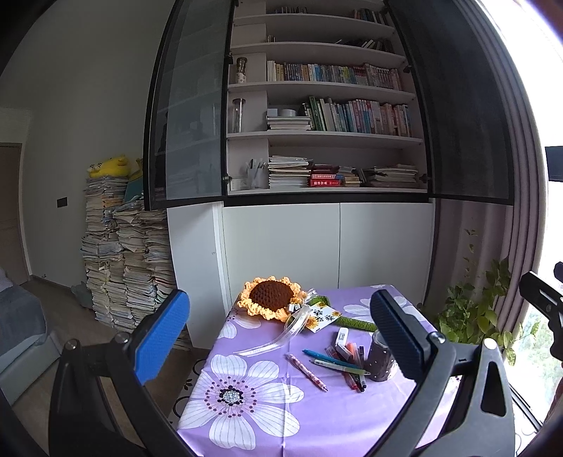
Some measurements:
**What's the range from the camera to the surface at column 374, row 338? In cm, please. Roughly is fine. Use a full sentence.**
Looking through the camera, the surface at column 374, row 338 is about 33 centimeters away.

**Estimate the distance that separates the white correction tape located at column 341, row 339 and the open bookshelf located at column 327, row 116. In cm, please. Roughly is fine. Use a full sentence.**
Going straight from the white correction tape located at column 341, row 339 to the open bookshelf located at column 327, row 116 covers 101 centimeters.

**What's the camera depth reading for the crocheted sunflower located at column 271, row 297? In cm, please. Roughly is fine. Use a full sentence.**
The distance from the camera to the crocheted sunflower located at column 271, row 297 is 59 centimeters.

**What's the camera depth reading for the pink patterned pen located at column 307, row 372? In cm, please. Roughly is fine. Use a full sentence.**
In this image, the depth of the pink patterned pen located at column 307, row 372 is roughly 36 centimeters.

